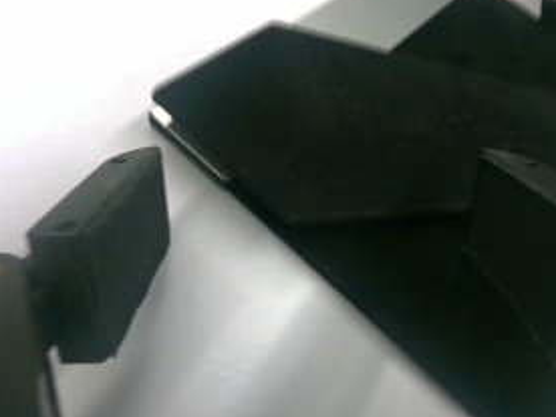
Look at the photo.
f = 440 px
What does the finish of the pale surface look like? Smooth, with soft, blurry reflections
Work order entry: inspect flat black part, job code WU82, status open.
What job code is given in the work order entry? The job code is WU82.
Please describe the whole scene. A wrist or gripper camera looks down at flat, black, angular pieces that overlap on a light grey surface. One piece has a shiny silver strip along part of its edge. Dark gripper jaws show at the left and right, and bright light washes out the upper left.
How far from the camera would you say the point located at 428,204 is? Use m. 0.115
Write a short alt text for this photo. Two dark gripper jaws sit on either side of flat black pieces on a pale, shiny surface.
